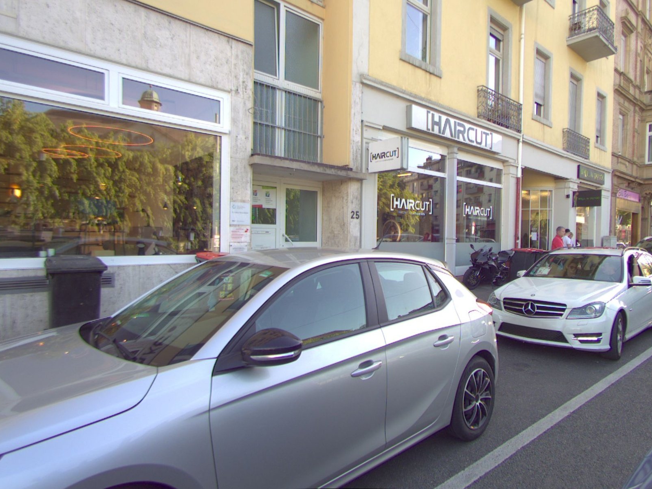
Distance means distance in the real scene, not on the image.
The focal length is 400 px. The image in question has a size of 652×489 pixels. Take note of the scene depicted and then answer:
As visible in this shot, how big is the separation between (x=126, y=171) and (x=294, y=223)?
5.89 m

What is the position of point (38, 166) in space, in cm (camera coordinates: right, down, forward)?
(-918, -241, 1338)

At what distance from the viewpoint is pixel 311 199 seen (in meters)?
9.09

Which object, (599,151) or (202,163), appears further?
(599,151)

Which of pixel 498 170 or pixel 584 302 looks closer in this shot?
pixel 584 302

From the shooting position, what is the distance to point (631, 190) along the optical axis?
19.5m

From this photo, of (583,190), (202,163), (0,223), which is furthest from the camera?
(583,190)

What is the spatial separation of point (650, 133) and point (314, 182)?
71.5ft

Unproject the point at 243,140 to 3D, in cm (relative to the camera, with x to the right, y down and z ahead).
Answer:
(-134, -162, 662)

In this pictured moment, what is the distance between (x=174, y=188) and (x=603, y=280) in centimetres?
800

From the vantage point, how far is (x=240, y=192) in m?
6.62

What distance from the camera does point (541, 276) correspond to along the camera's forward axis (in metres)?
6.15

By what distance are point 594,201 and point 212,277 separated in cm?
1642

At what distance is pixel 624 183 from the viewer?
18.8 metres

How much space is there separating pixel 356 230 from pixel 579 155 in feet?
39.0

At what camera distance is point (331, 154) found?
849 centimetres

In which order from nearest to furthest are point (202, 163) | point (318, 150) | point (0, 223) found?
point (202, 163) → point (318, 150) → point (0, 223)

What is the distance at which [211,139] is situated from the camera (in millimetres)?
7182

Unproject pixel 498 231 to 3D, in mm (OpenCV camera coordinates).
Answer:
(5397, -397, 12439)

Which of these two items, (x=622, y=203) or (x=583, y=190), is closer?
(x=583, y=190)

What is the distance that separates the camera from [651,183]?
20527 millimetres

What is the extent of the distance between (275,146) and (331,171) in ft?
4.17

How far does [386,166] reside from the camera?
314 inches
